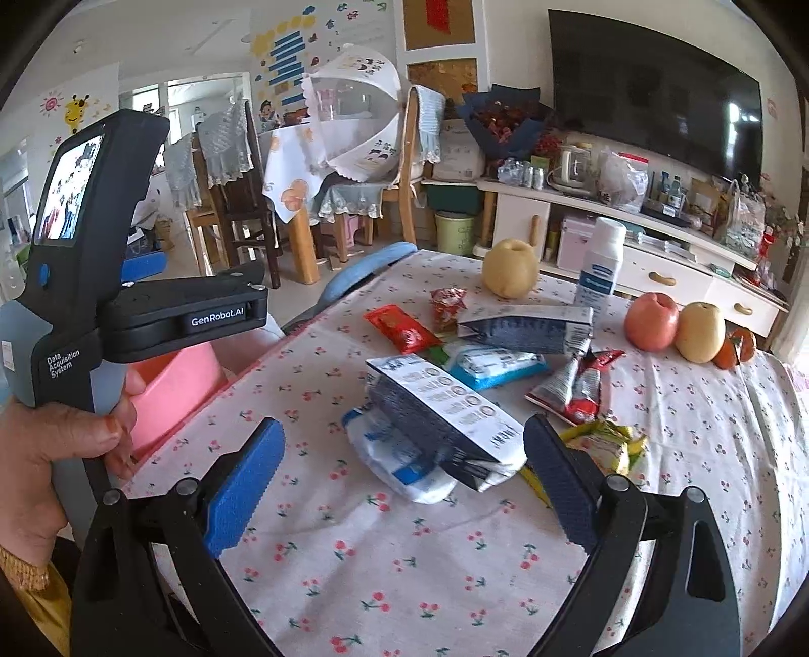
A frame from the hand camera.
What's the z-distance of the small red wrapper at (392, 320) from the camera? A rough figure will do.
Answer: It's roughly 33 cm from the lens.
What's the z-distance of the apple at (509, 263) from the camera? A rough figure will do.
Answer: It's roughly 38 cm from the lens.
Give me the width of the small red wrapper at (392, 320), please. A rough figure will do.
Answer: About 4 cm.
